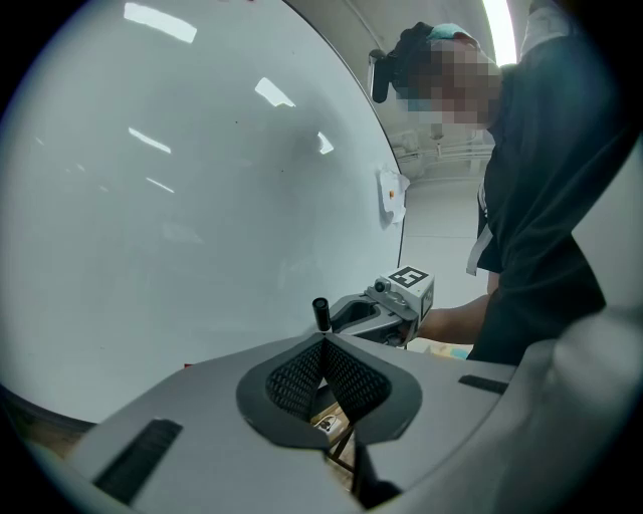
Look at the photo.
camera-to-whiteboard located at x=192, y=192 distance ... 4.4in.
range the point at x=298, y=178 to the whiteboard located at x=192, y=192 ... 5.6in.
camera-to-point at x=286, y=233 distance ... 7.9in.
